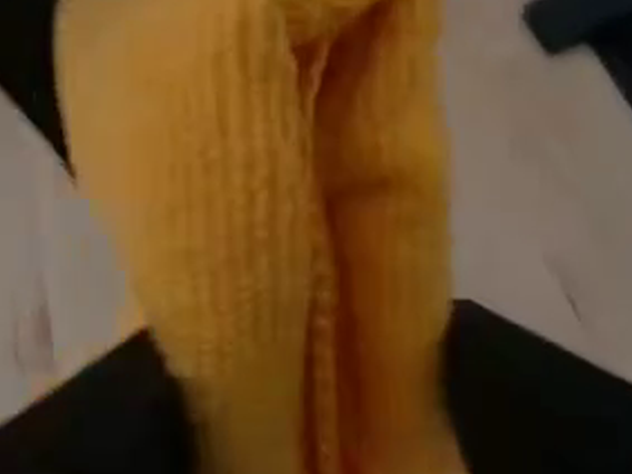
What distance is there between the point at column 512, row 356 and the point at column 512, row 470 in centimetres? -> Best guess: 1.3 cm.
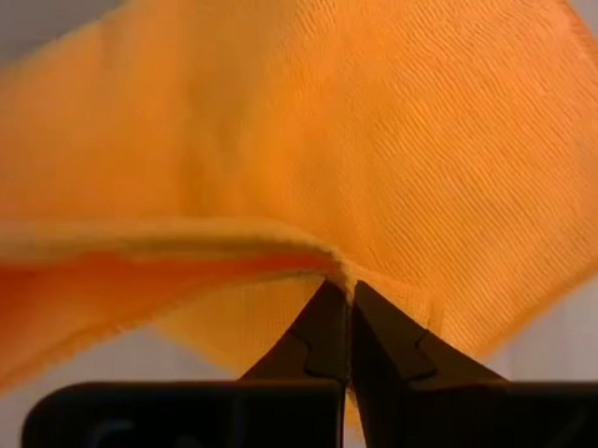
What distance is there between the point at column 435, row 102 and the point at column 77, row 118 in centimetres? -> Best guess: 13.4 cm.
